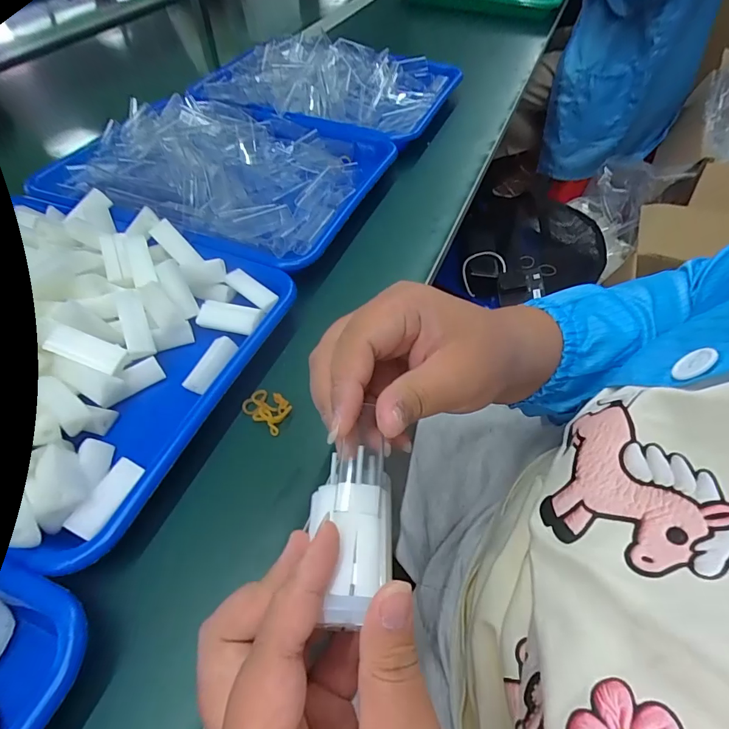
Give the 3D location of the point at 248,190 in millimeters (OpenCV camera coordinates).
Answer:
(-114, -171, 415)

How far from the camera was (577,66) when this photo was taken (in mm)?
1135

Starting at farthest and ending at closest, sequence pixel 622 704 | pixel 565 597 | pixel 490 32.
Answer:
pixel 490 32 > pixel 565 597 > pixel 622 704

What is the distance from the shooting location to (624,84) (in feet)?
3.701

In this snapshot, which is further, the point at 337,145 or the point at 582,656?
the point at 337,145

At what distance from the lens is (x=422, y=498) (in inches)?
16.34

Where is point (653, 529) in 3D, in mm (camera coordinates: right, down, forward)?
(117, 67, 171)

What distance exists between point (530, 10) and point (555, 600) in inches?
42.96

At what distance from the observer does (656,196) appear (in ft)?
3.470

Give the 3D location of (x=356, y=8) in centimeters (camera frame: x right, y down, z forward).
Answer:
(-1.6, -74.3, 88.1)

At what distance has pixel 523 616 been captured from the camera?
0.249 metres

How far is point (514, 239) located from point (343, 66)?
1.466 feet

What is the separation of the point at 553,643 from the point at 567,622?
1.0cm

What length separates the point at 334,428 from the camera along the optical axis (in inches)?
7.66

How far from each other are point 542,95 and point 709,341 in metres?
1.342

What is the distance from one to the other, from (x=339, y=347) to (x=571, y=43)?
4.357 ft

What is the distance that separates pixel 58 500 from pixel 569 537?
0.824 feet

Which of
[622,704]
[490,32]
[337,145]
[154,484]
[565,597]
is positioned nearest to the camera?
[622,704]

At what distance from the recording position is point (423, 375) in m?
0.216

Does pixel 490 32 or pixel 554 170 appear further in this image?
pixel 554 170

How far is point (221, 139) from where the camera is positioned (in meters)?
0.443

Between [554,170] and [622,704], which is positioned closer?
[622,704]

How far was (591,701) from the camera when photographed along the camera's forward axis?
5.74 inches
